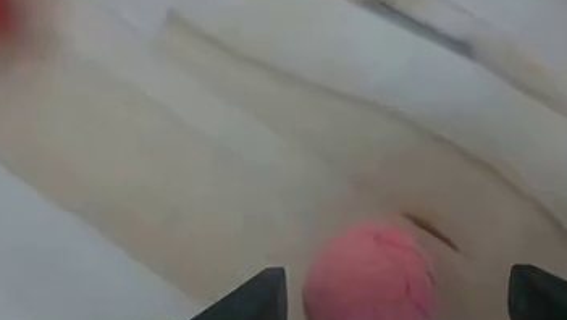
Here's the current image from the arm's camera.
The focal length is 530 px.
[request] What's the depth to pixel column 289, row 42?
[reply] It's roughly 118 mm from the lens.
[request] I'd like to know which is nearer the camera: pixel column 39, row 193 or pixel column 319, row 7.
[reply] It's pixel column 319, row 7.
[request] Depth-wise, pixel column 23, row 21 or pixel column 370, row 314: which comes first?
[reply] Pixel column 370, row 314 is closest.
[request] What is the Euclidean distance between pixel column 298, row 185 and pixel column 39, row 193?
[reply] My estimate is 65 mm.
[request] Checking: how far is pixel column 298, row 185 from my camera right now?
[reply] Somewhere near 118 mm.
